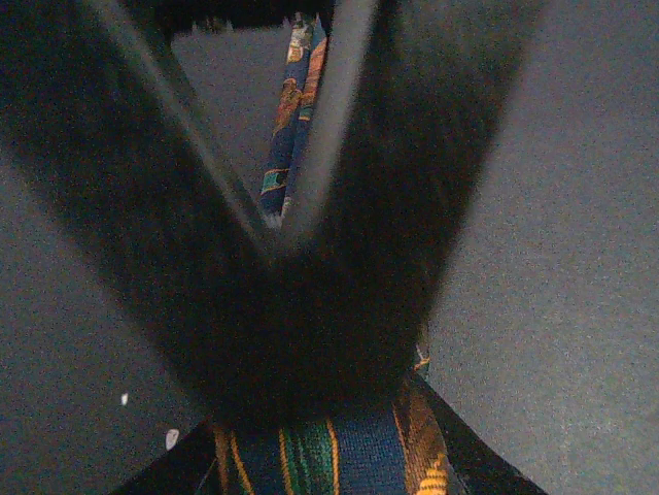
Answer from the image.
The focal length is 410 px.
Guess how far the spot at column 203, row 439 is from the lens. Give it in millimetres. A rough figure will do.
62 millimetres
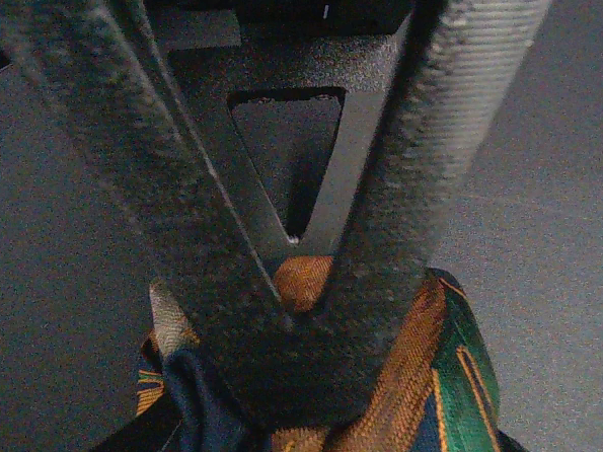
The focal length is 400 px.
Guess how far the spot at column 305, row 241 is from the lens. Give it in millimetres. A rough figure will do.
116 millimetres
